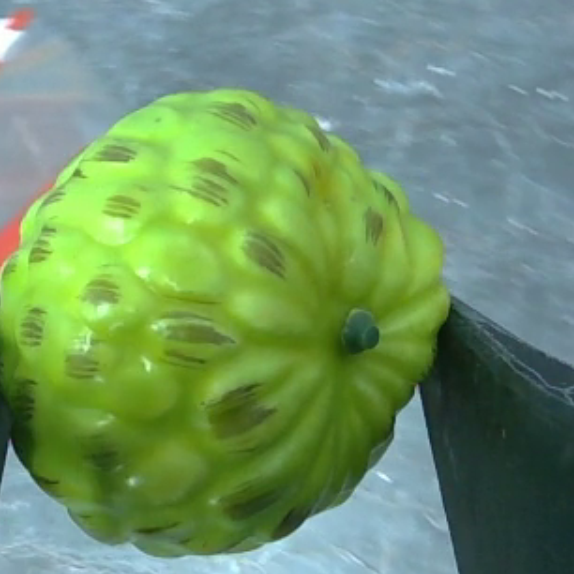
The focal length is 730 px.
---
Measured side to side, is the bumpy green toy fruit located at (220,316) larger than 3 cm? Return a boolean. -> true
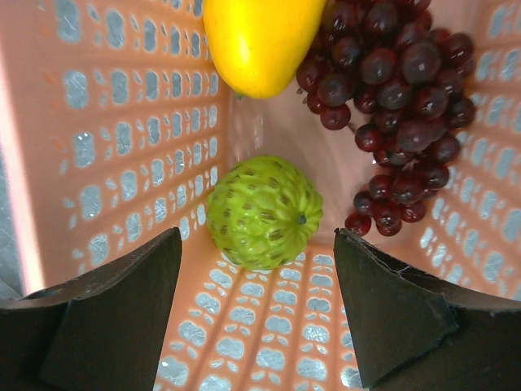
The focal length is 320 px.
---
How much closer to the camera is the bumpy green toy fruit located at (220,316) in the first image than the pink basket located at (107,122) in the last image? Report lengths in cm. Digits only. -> 3.5
